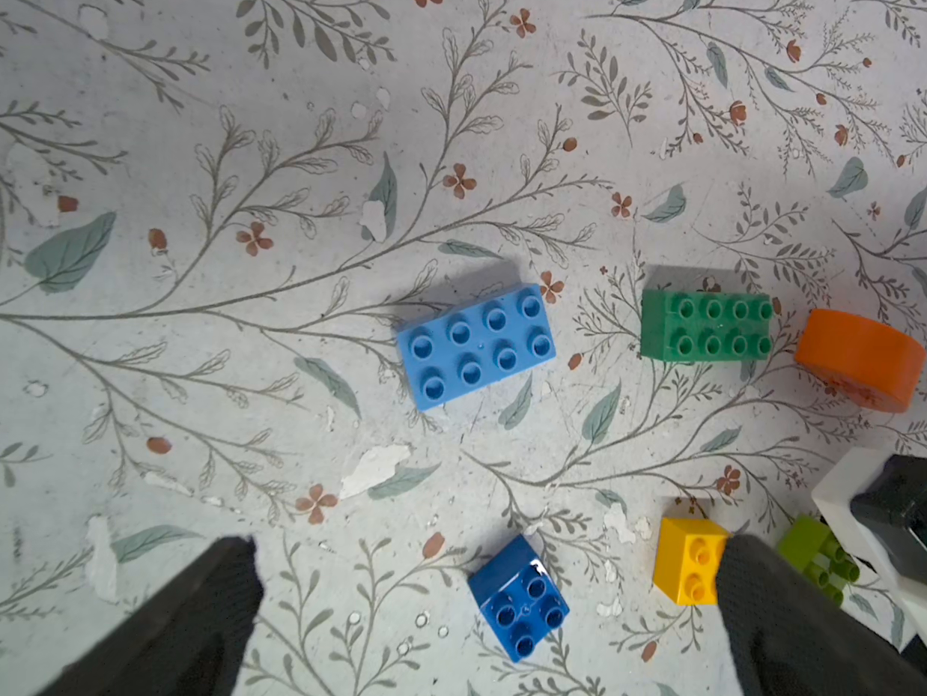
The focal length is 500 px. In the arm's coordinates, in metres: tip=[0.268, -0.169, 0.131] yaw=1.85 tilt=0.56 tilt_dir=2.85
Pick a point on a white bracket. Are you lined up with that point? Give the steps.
White bracket: pixel (854, 517)
Where the gripper would land: (404, 401)
Gap right in the image ≈ 0.156 m
Gap up in the image ≈ -0.034 m
Image right, in the arm's axes = (cos(yaw), sin(yaw)) = (cos(1.85), sin(1.85)) = (-0.276, 0.961)
Image up, in the arm's axes = (-sin(yaw), cos(yaw)) = (-0.961, -0.276)
Move = gap right × image right + gap up × image up = 0.156 × (-0.276, 0.961) + (-0.034) × (-0.961, -0.276) = (-0.010, 0.159) m
New position = tip + move = (0.268, -0.169) + (-0.010, 0.159) = (0.258, -0.010) m
Distance to move = √((-0.010)² + 0.159²) = 0.159 m
Lined up (within 0.02 m)? 0.159 ≥ 0.02, so no
